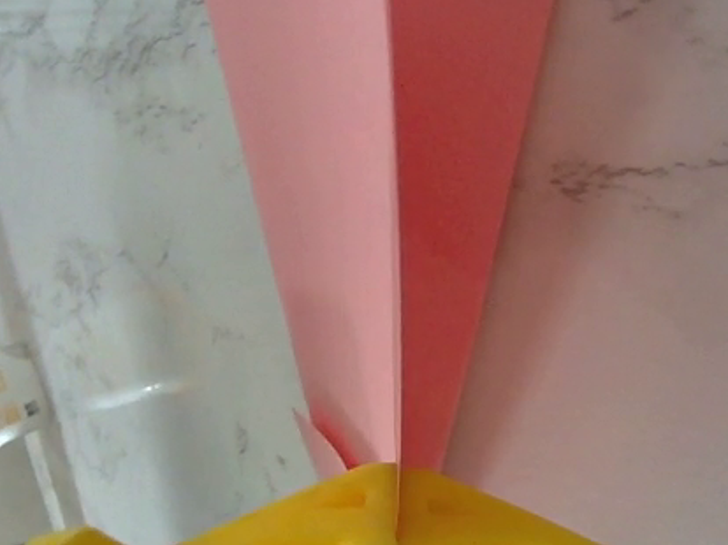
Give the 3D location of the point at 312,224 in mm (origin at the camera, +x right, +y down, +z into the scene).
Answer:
(-13, -12, 170)

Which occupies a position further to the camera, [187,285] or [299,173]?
[187,285]

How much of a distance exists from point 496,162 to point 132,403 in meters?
0.263

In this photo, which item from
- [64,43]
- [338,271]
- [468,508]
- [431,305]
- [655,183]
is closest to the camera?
[468,508]

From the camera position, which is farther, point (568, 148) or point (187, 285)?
point (187, 285)

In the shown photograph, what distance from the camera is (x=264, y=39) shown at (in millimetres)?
167

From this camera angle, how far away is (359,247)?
15.5cm

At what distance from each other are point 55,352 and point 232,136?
301 mm

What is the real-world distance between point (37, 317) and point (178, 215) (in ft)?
0.872

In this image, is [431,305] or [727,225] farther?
[431,305]

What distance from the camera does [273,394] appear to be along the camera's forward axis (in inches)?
8.45

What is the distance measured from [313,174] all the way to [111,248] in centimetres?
16.8

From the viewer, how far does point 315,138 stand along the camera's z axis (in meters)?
0.160

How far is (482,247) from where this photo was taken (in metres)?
0.127

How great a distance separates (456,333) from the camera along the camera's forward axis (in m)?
0.139

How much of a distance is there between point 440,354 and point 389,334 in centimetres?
1.4

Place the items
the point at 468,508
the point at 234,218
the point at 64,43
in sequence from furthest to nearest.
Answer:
the point at 64,43, the point at 234,218, the point at 468,508

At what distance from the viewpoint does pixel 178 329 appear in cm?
26.4

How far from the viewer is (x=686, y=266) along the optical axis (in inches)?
3.86

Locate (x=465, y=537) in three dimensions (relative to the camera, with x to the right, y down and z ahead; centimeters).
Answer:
(1.0, 2.7, 7.2)

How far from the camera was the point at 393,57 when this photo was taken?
5.13 inches

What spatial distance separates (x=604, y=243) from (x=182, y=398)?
210mm

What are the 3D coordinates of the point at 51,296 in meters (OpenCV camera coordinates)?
(-0.181, 0.013, 0.409)
